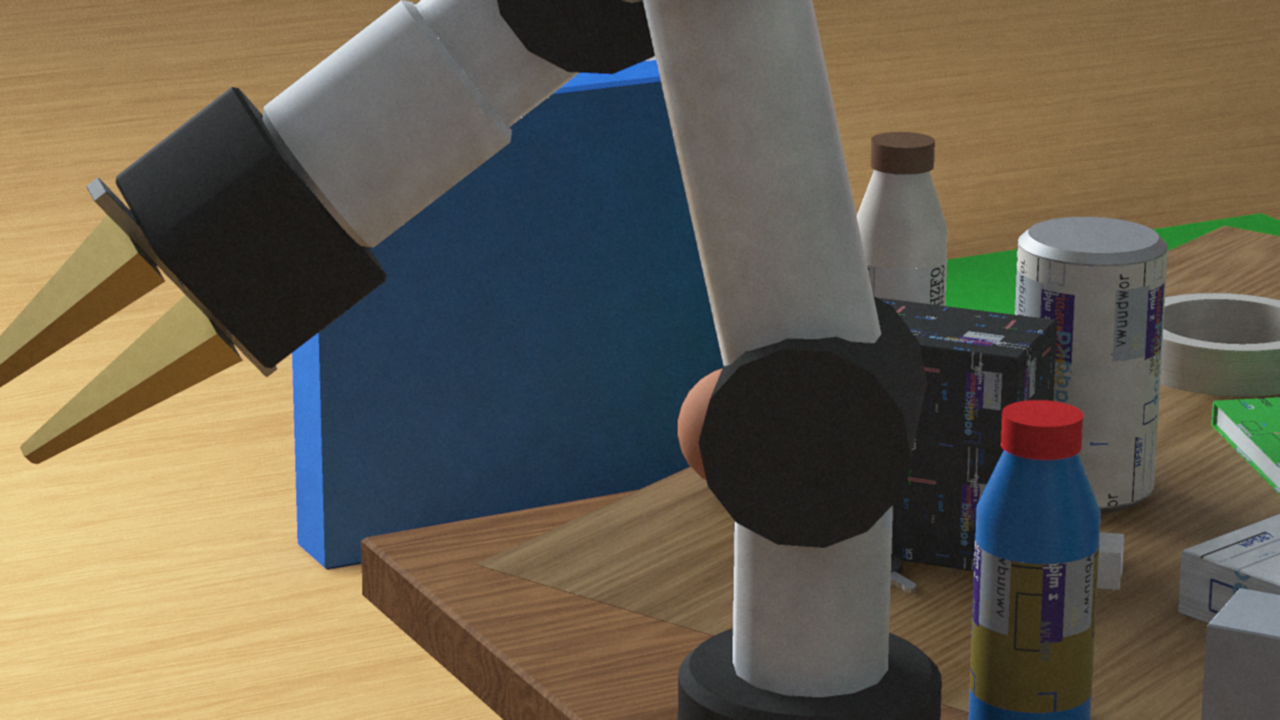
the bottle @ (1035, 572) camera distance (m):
1.24
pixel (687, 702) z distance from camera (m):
1.24
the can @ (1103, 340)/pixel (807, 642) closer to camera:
pixel (807, 642)
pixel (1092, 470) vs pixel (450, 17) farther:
pixel (1092, 470)
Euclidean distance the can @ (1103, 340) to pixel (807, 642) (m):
0.31
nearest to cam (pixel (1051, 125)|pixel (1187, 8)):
pixel (1051, 125)
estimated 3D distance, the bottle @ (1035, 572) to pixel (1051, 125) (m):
3.51
